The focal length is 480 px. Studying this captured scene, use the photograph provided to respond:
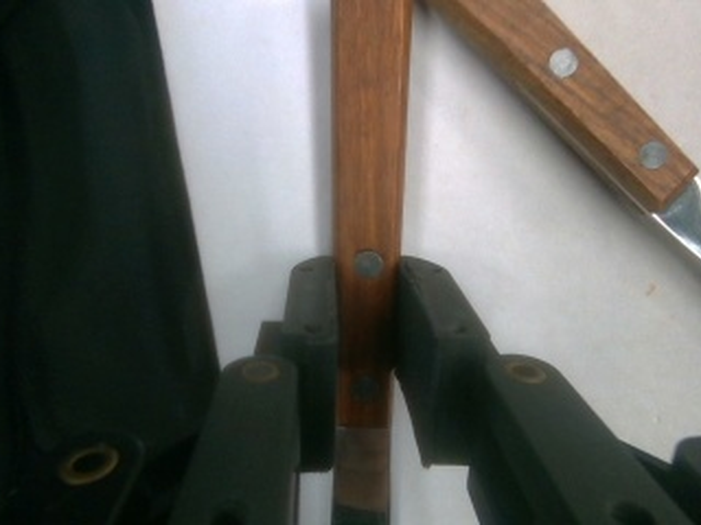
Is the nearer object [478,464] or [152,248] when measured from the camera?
[478,464]

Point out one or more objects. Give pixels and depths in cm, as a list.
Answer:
- knife (369, 165): 8.4 cm
- wooden-handled fork (614, 121): 10.2 cm

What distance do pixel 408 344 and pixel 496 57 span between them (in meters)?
0.07

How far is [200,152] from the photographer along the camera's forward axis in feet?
0.36

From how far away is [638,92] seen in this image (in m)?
0.12

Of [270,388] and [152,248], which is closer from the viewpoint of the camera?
[270,388]

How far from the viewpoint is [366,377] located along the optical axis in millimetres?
93

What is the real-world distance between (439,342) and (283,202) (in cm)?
5.7

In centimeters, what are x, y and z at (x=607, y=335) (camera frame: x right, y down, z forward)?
(6.3, 1.8, 12.0)

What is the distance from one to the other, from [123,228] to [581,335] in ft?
0.38

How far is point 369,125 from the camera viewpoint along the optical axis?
0.08 metres

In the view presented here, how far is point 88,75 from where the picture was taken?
0.11 metres

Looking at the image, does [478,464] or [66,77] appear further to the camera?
[66,77]

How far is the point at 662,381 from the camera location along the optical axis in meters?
0.12

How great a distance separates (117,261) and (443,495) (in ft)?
0.33

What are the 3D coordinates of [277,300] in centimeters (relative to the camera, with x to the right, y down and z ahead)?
(-1.8, 0.9, 11.5)

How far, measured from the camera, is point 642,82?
115 millimetres

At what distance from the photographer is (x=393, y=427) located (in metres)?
0.10
